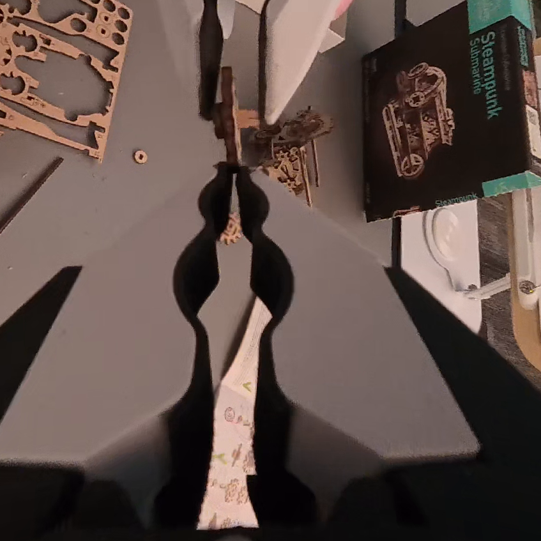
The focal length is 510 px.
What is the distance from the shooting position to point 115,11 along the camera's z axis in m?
0.37

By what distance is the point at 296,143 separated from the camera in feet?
1.36

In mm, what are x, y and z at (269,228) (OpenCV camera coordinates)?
(0, -10, 106)

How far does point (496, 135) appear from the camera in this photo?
0.44 metres

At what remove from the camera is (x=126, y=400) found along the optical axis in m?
0.07

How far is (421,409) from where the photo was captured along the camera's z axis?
7.4 centimetres

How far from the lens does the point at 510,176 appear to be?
432 millimetres

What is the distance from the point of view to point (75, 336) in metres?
0.08

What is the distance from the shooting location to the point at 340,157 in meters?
0.54

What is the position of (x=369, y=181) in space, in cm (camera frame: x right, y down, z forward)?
(10.4, -10.1, 54.8)

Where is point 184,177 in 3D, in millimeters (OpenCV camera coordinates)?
(-70, -79, 402)

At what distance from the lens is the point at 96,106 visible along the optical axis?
1.167 feet
